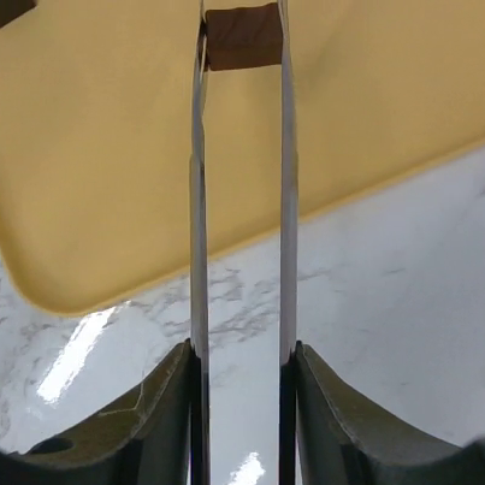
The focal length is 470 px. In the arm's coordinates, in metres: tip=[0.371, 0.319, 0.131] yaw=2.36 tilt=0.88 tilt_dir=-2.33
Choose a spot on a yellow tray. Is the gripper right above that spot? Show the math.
Yellow tray: at (63, 102)
Where the gripper would land: (252, 329)
Gap right in the image ≈ -0.103 m
Gap up in the image ≈ 0.127 m
Image right, in the arm's axes = (cos(yaw), sin(yaw)) = (cos(2.36), sin(2.36)) = (-0.710, 0.704)
Image up, in the arm's axes = (-sin(yaw), cos(yaw)) = (-0.704, -0.710)
Move = gap right × image right + gap up × image up = -0.103 × (-0.710, 0.704) + 0.127 × (-0.704, -0.710) = (-0.016, -0.163) m
New position = tip + move = (0.371, 0.319) + (-0.016, -0.163) = (0.355, 0.156) m
Length of the move = √((-0.016)² + (-0.163)²) = 0.164 m
Lined up (within 0.02 m)? 0.164 ≥ 0.02, so no
